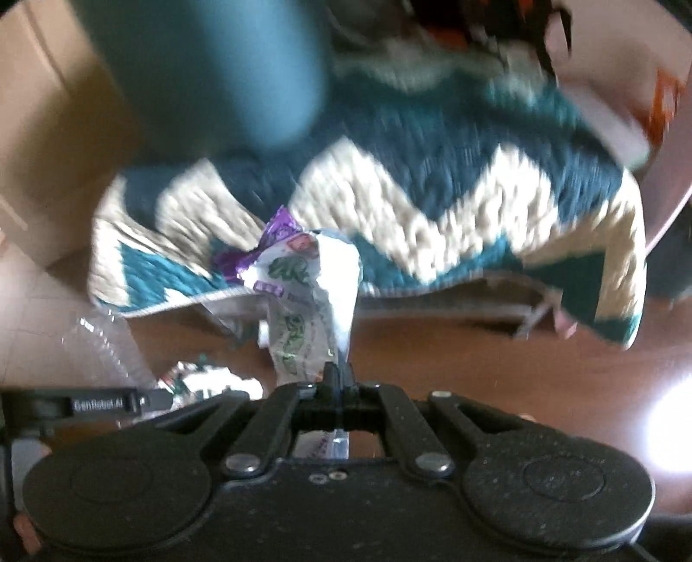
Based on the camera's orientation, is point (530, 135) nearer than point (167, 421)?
No

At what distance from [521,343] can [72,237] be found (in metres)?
1.340

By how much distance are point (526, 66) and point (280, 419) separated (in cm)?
55.0

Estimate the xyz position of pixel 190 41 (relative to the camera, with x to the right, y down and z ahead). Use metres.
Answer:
(-0.112, -0.190, 0.168)

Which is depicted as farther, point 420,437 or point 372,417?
point 372,417

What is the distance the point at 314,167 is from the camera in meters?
0.259

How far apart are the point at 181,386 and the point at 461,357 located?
1.732ft

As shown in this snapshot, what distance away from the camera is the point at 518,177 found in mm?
232

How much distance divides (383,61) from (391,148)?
0.239 m

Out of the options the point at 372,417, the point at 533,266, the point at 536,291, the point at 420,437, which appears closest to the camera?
the point at 420,437

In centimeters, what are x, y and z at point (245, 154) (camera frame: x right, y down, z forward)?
(-8.8, -13.1, 27.7)

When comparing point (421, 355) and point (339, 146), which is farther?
point (421, 355)

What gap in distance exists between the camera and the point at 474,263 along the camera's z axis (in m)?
0.333

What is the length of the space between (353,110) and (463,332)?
1.407 ft

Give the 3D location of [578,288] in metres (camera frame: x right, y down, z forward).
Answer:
(0.304, -0.007, 0.326)

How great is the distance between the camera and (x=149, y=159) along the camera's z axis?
0.322 metres

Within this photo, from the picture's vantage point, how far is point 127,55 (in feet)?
0.575

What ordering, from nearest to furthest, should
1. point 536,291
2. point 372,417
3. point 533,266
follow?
point 372,417 < point 533,266 < point 536,291

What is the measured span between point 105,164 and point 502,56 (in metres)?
0.952

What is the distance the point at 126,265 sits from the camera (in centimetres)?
35.2

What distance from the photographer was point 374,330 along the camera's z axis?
1.945 ft

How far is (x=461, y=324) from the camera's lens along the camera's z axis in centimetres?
56.8

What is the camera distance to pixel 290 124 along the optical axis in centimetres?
26.4
